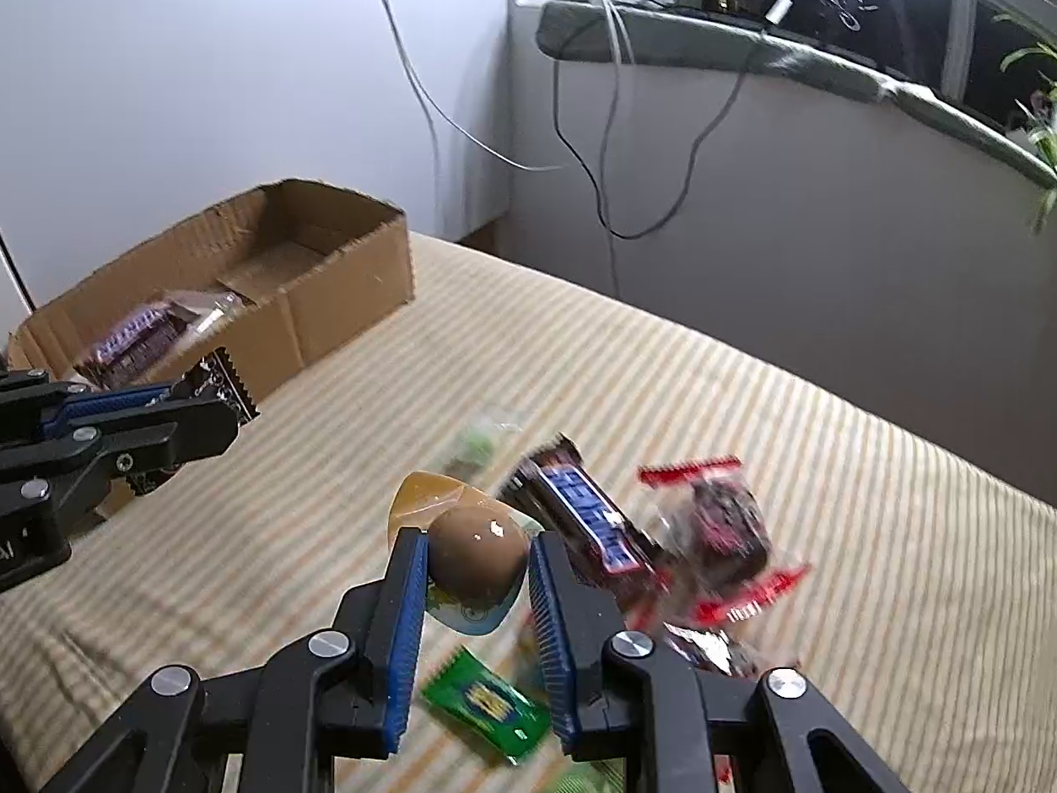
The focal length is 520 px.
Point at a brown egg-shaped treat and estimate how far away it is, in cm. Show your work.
Position in the image: (476, 545)
Edges: (431, 523), (517, 580)
Size in the image = sqrt((517 - 431)**2 + (580 - 523)**2) = 103 px
Actual size ~ 2.5 cm
Distance from the camera = focal length * actual size / size in the image = 520 * 2.5 / 103 = 12.6 cm
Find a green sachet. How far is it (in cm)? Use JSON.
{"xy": [466, 690], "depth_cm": 16.9}
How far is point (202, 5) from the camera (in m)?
0.266
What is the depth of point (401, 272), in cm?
32.9
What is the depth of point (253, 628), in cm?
18.9
